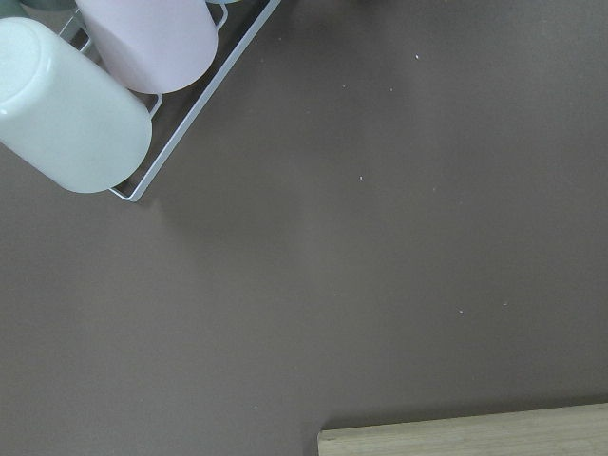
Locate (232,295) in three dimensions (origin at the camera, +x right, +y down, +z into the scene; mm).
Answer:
(-59, 53, 362)

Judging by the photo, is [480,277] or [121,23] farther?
[480,277]

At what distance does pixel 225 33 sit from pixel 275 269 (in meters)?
0.199

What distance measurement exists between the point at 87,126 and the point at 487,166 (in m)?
0.294

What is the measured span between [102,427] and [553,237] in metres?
0.398

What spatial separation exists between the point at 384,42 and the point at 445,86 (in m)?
0.063

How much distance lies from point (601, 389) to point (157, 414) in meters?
0.357

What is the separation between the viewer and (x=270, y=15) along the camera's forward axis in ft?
1.222

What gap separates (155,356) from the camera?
1.184 ft

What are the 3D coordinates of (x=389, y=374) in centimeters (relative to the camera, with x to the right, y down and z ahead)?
(6.9, 11.6, 35.5)

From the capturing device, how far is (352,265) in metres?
0.360

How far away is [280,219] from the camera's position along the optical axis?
0.364m

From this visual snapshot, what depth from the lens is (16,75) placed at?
0.207m

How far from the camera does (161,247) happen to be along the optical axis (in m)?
0.365

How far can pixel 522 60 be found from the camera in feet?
1.198

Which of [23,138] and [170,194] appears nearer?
[23,138]

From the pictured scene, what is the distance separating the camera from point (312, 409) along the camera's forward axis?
355 millimetres

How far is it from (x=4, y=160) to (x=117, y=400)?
0.223 m

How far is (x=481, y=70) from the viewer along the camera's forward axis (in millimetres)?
366

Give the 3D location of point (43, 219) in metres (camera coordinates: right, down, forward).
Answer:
(-0.218, -0.009, 0.369)
